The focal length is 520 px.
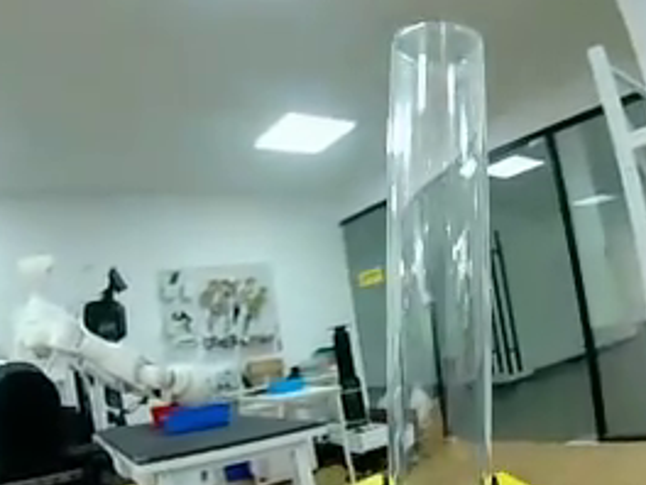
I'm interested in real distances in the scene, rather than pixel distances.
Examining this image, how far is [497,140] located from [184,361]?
10.434 ft

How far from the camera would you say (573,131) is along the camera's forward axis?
3244mm

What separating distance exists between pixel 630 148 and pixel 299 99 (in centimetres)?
275.7

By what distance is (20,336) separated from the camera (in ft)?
5.347

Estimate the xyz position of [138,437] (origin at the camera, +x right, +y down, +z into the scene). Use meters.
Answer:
(-0.767, 0.726, 1.859)

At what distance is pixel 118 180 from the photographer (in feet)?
14.686

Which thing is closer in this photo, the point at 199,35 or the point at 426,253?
the point at 426,253

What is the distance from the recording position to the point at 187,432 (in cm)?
188.4

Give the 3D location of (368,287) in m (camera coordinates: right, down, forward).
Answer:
(0.452, 0.453, 5.181)

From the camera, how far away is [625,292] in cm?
287.1

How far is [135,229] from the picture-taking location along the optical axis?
4.547 meters

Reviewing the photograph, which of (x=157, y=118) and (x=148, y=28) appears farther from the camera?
(x=157, y=118)

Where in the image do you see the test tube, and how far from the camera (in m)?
(439, 285), 0.092 m

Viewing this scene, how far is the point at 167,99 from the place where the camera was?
3377 mm

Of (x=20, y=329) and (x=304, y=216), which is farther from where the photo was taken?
(x=304, y=216)

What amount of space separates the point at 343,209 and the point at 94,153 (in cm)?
277.0

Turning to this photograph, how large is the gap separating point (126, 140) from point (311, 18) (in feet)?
6.166

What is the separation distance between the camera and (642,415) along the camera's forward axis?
271.6 cm
